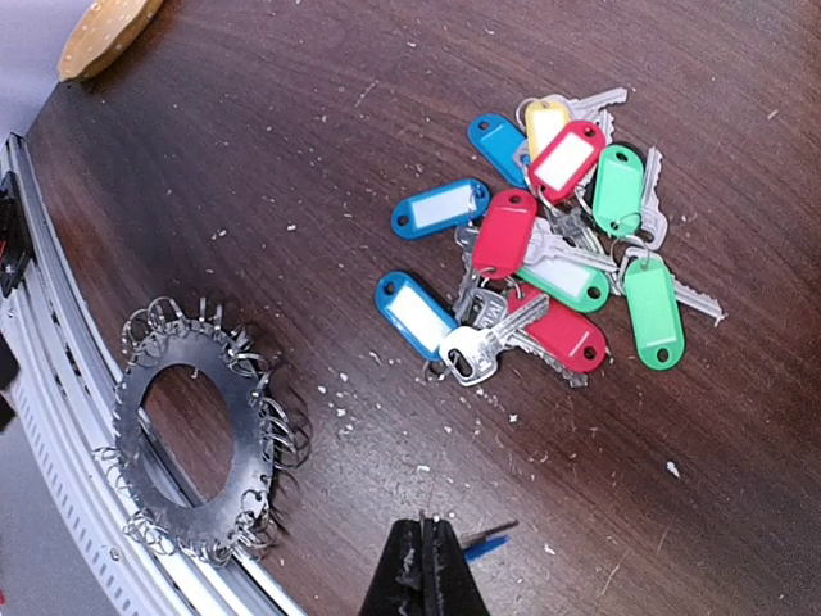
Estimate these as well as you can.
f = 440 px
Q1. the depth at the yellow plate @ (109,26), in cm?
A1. 35.6 cm.

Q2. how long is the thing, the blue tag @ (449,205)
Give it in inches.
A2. About 1.9 in, I think.

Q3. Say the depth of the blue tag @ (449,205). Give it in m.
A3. It's roughly 0.200 m from the lens.

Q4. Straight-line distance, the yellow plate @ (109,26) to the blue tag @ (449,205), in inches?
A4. Close to 19.8 in.

